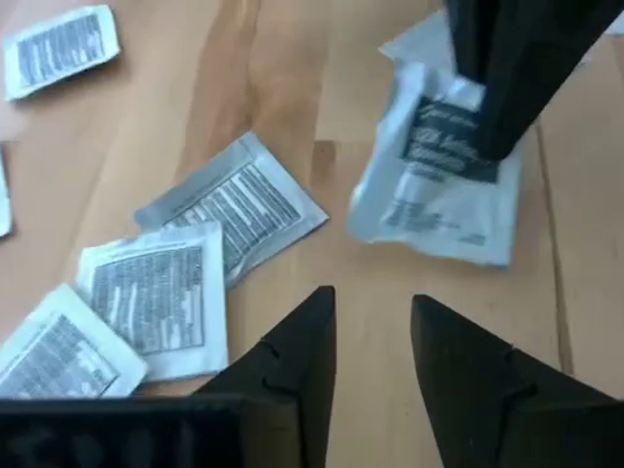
- the point at <553, 125> z distance from camera: 15.5 centimetres
- the point at <489, 219> depth from viewpoint: 13.2 centimetres
- range to the point at <529, 388>: 6.0 centimetres
- 3D distance between the point at <22, 252> and the point at <553, 125>: 20.8 centimetres
- spatial distance the point at <78, 342> to the point at <489, 219>: 14.0 centimetres
- the point at <78, 342> distance from viewpoint: 14.2 centimetres
- closer one (the point at <17, 298>, the point at <484, 195>): the point at <484, 195>
